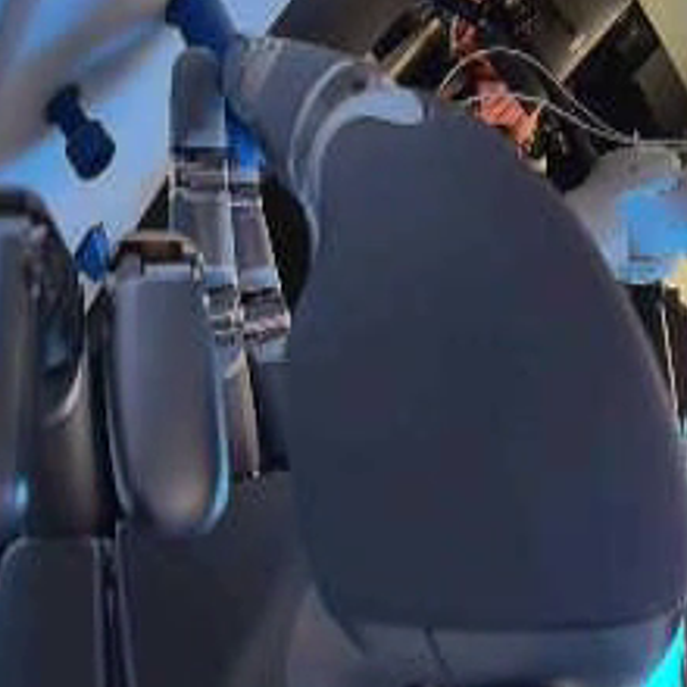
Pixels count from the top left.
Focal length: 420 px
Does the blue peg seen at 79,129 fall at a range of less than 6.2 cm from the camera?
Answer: No.
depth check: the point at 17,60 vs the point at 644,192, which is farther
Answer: The point at 644,192.
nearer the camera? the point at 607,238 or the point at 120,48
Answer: The point at 120,48.
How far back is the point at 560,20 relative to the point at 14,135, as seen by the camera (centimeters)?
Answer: 100.0 cm.
